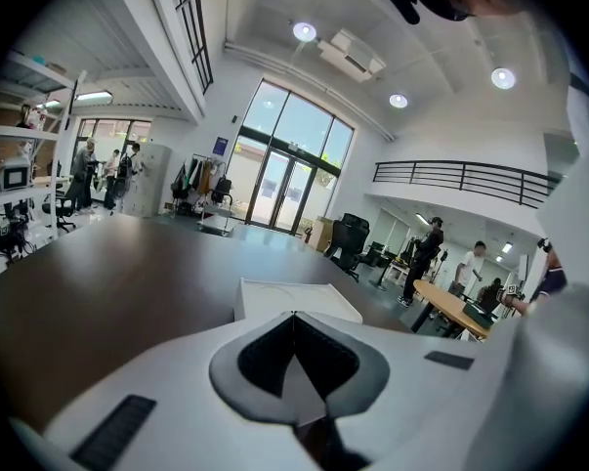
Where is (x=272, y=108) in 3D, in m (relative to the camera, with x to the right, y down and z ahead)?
(-0.676, -3.835, 3.639)

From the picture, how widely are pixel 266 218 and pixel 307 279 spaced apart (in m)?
4.338

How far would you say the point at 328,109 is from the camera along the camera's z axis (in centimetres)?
406.0

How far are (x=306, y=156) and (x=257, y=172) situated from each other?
5.459 ft

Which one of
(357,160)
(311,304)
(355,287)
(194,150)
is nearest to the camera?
(311,304)

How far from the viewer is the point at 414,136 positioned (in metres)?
3.590

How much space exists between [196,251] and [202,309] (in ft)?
0.897

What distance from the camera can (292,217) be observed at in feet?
16.508

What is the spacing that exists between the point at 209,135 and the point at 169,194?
1897 millimetres

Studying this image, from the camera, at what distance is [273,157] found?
420.7 centimetres

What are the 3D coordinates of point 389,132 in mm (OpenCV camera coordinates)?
(3607, -3958, 4389)

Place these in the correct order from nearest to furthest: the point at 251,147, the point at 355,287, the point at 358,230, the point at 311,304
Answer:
the point at 311,304 → the point at 355,287 → the point at 358,230 → the point at 251,147

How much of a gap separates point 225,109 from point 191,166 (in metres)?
1.814

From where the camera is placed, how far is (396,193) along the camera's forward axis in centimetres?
414.4

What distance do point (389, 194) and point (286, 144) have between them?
12.228 feet

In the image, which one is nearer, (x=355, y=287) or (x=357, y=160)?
(x=355, y=287)

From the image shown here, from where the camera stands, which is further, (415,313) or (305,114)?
(305,114)

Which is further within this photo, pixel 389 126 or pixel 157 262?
pixel 389 126

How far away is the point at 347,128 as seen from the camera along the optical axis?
4.535 metres

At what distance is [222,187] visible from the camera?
3.282m

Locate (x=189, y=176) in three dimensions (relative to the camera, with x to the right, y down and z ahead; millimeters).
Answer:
(-2472, -1400, 2900)

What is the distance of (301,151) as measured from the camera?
437.7 cm

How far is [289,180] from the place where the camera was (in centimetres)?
459.4
